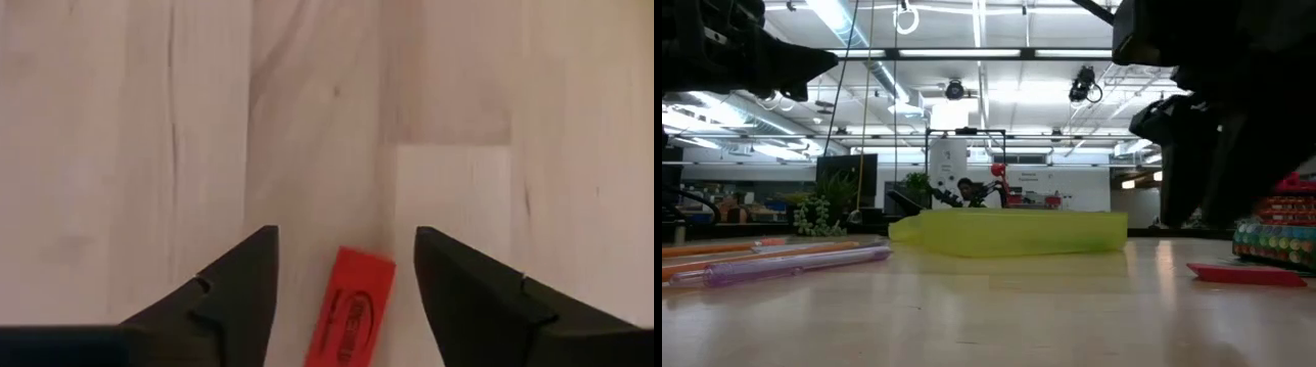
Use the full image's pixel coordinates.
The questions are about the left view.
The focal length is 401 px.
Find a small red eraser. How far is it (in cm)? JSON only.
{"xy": [347, 317], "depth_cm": 12.8}
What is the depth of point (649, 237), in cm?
13.4
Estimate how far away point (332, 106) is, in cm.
13.9
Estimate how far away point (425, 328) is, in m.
0.13
